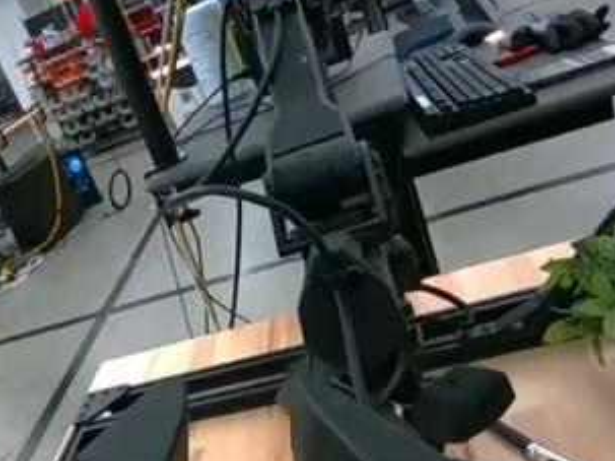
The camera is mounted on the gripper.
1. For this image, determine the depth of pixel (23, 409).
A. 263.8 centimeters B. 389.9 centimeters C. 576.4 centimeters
A
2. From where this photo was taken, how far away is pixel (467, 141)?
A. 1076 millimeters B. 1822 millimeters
A
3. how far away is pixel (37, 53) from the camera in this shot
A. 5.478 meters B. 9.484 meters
A
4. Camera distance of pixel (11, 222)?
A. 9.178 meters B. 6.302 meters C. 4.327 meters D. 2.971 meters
C
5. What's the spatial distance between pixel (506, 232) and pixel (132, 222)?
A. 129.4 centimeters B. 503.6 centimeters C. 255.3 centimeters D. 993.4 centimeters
C
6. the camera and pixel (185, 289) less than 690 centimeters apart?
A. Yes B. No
A
